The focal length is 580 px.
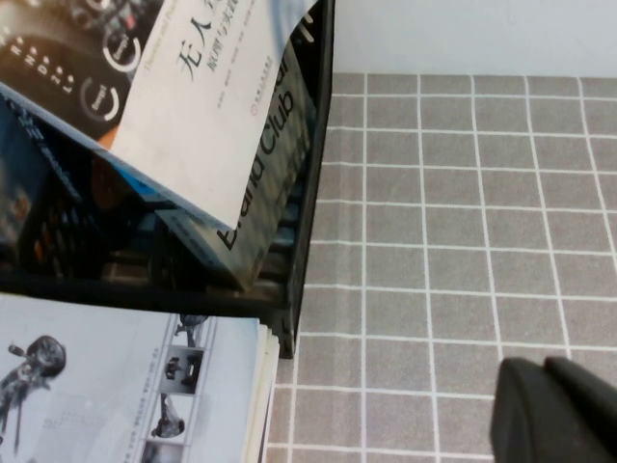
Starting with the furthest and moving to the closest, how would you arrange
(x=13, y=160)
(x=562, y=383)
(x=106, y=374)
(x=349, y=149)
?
(x=349, y=149) > (x=13, y=160) > (x=106, y=374) > (x=562, y=383)

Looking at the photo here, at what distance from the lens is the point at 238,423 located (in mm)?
306

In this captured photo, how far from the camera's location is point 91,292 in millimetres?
344

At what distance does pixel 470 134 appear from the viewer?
52.4 cm

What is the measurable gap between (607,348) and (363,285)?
0.589 ft

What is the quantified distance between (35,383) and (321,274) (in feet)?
0.697

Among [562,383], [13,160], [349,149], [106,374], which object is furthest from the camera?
[349,149]

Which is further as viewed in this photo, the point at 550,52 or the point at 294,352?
the point at 550,52

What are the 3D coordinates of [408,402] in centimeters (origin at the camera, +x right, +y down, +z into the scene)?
(7.0, 10.9, 40.4)

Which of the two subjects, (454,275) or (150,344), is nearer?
(150,344)

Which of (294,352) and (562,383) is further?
(294,352)

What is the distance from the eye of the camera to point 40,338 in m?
0.339

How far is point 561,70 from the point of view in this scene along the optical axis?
1.824 ft

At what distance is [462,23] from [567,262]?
22.5 cm

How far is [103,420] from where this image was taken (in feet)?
1.034

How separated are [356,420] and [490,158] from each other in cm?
25.7

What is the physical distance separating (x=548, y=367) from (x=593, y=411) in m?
0.017

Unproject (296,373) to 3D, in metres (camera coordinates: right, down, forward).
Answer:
(-0.007, 0.091, 0.413)

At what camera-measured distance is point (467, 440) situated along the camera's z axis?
15.43 inches

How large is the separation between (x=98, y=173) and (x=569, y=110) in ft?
1.346

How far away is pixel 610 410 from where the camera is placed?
3.62 inches

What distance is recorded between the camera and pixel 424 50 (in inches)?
21.28

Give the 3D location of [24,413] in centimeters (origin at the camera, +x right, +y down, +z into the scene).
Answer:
(-15.2, 9.1, 31.8)
